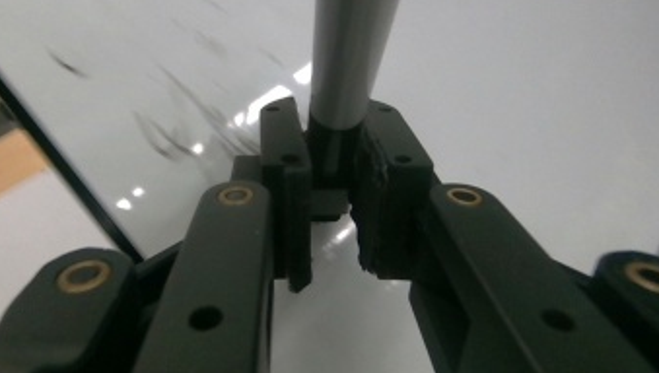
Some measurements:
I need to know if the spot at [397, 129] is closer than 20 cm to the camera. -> yes
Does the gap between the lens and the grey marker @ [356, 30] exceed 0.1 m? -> no
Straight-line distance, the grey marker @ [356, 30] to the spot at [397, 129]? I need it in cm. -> ~3.2 cm
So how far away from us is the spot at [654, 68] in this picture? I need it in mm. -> ~202 mm
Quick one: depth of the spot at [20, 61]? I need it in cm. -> ~9.4 cm
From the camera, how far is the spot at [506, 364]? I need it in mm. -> ~56 mm
